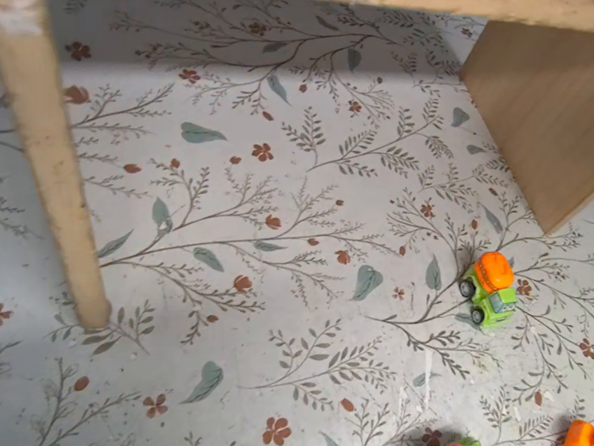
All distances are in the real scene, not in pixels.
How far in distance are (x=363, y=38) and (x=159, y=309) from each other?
1.099 feet

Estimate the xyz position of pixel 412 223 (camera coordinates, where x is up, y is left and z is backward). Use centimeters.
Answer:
(0.0, -9.8, -39.0)

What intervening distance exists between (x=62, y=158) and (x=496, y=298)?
283 mm

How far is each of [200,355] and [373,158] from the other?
217 mm

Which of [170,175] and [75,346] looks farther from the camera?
[170,175]

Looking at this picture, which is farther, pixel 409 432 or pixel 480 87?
pixel 480 87

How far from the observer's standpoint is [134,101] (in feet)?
1.262

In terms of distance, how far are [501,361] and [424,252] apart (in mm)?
102

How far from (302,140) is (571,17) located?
0.788 feet

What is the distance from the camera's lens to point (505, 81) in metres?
0.458

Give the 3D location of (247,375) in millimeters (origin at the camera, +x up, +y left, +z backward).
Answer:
(-88, 29, -292)

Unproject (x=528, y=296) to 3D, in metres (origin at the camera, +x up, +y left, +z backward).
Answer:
(-0.058, -0.202, -0.379)

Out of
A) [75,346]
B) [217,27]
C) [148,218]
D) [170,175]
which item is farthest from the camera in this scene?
[217,27]

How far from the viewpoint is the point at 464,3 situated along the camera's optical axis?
17.3cm

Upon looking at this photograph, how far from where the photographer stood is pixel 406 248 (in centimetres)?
37.4

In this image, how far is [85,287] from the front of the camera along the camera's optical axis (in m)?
0.249

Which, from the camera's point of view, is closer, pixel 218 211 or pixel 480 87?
pixel 218 211

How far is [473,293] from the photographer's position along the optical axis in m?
0.366

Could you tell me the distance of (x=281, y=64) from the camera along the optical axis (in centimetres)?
44.9

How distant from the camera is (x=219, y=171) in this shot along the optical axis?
1.213 ft

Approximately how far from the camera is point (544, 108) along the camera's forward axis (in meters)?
0.415

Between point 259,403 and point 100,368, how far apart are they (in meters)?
0.088

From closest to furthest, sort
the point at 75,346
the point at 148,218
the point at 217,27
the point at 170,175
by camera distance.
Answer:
the point at 75,346
the point at 148,218
the point at 170,175
the point at 217,27
